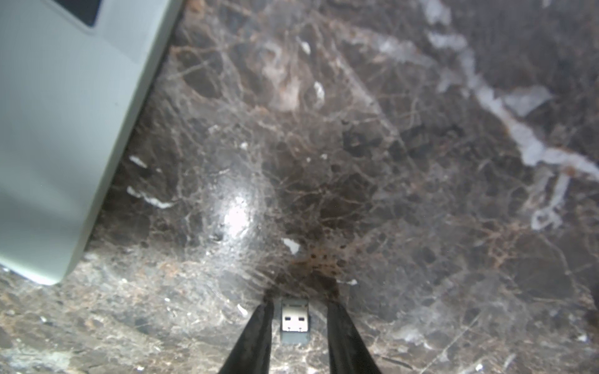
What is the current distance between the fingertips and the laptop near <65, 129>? 10.5cm
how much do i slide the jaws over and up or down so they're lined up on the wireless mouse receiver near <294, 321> 0.2cm to the left, then 0.5cm down
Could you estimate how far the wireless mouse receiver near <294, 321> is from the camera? 9.6cm
